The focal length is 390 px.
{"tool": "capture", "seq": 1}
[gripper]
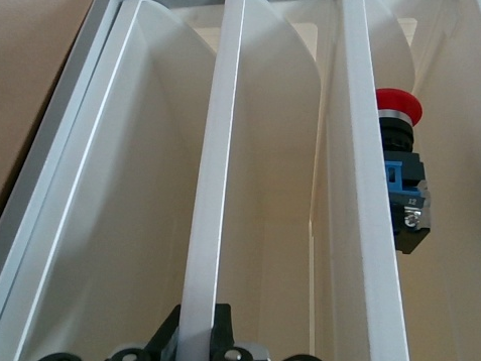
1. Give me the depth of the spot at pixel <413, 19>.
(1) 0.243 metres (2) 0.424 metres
1
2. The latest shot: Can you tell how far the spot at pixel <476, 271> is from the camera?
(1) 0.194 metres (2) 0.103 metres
1
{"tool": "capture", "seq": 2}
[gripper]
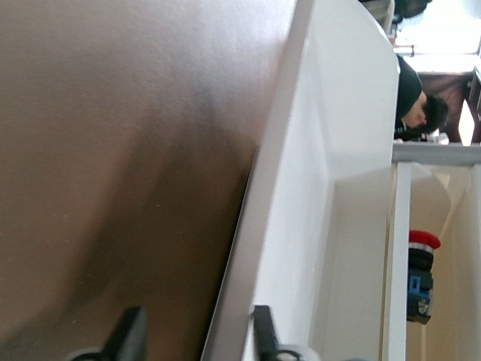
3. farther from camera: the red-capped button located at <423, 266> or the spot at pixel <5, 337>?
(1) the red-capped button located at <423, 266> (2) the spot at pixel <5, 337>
1
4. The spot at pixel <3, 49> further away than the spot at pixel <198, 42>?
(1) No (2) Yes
1
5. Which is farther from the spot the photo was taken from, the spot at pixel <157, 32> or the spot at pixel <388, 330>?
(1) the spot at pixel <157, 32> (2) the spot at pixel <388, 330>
2
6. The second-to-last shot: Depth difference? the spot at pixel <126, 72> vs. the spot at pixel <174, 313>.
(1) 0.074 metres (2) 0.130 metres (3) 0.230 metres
1
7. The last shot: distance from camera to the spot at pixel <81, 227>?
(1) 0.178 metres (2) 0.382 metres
1
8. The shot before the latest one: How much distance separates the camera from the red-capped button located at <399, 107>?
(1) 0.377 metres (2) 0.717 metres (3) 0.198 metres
3
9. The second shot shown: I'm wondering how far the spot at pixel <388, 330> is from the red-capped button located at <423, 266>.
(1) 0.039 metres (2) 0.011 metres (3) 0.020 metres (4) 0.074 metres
4
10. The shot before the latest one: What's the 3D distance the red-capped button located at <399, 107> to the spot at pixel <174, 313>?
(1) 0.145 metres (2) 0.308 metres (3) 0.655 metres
1
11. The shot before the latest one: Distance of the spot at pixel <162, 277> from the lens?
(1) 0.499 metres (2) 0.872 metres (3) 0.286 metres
3
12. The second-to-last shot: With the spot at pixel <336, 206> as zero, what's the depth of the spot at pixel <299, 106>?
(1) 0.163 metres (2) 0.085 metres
2
